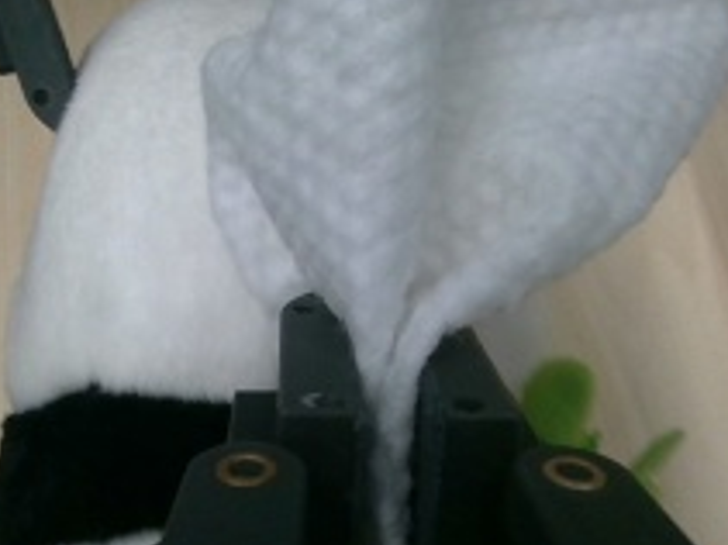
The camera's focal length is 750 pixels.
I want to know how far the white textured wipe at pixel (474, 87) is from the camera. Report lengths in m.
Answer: About 0.091 m.
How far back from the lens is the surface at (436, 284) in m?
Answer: About 0.091 m.
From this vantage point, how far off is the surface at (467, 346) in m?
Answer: About 0.091 m.
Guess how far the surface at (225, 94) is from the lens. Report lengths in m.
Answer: About 0.094 m.
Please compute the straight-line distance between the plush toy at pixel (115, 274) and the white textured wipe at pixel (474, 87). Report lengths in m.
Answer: About 0.071 m.
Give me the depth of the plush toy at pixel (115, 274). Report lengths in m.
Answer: About 0.127 m.
